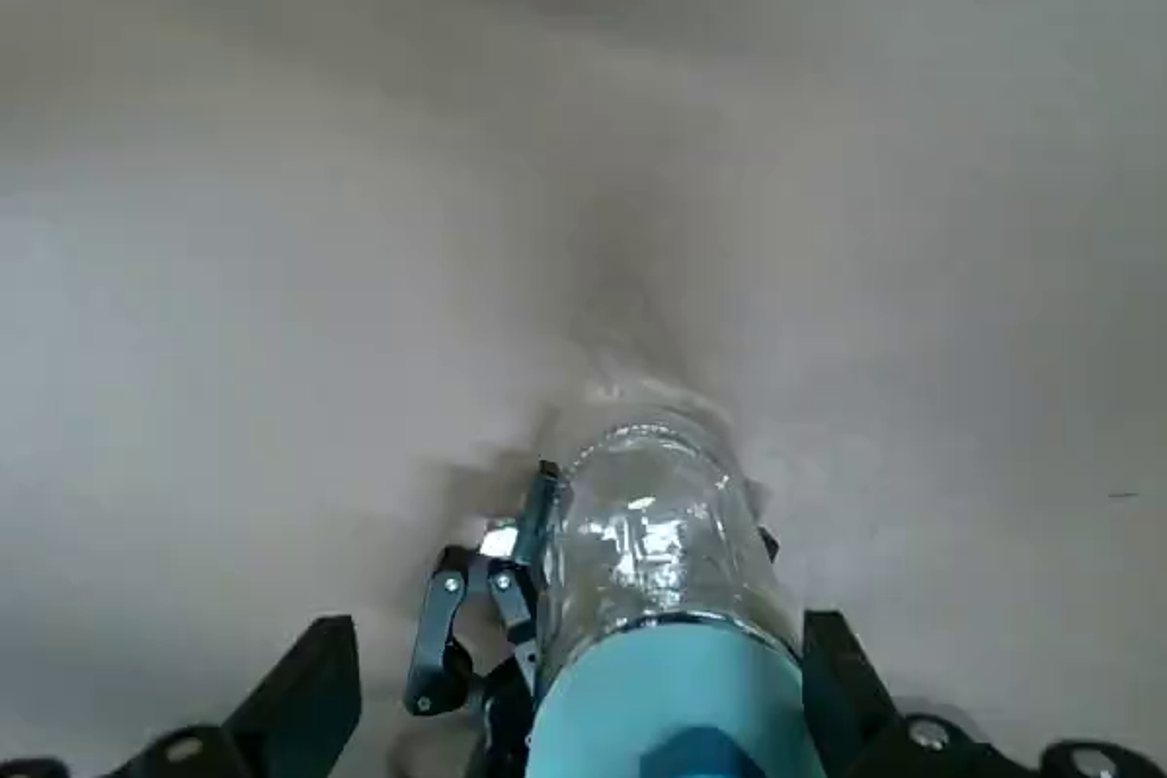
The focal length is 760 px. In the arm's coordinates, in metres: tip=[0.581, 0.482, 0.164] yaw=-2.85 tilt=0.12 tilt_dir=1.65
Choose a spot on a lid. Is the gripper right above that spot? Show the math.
Lid: at (664, 726)
Going straight down, the gripper lands at: (617, 402)
Offset right in the picture: about 0.015 m
Offset up in the picture: about -0.008 m
Picture right, in the arm's axes = (cos(yaw), sin(yaw)) = (cos(-2.85), sin(-2.85)) = (-0.958, -0.287)
Picture up, in the arm's axes = (-sin(yaw), cos(yaw)) = (0.287, -0.958)
Move = offset right * picture right + offset up * picture up = 0.015 * (-0.958, -0.287) + (-0.008) * (0.287, -0.958) = (-0.017, 0.003) m
Target = tip + move = (0.581, 0.482) + (-0.017, 0.003) = (0.564, 0.485) m
Length of the move = sqrt((-0.017)^2 + 0.003^2) = 0.017 m
Lined up (within 0.02 m)? 0.017 < 0.02, so yes
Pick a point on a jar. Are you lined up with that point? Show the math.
Jar: at (644, 539)
Going straight down, the gripper lands at: (617, 402)
Offset right in the picture: about 0.011 m
Offset up in the picture: about -0.003 m
Picture right, in the arm's axes = (cos(yaw), sin(yaw)) = (cos(-2.85), sin(-2.85)) = (-0.958, -0.287)
Picture up, in the arm's axes = (-sin(yaw), cos(yaw)) = (0.287, -0.958)
Move = offset right * picture right + offset up * picture up = 0.011 * (-0.958, -0.287) + (-0.003) * (0.287, -0.958) = (-0.011, 0.000) m
Target = tip + move = (0.581, 0.482) + (-0.011, 0.000) = (0.570, 0.482) m
Length of the move = sqrt((-0.011)^2 + 0.000^2) = 0.011 m
Lined up (within 0.02 m)? 0.011 < 0.02, so yes
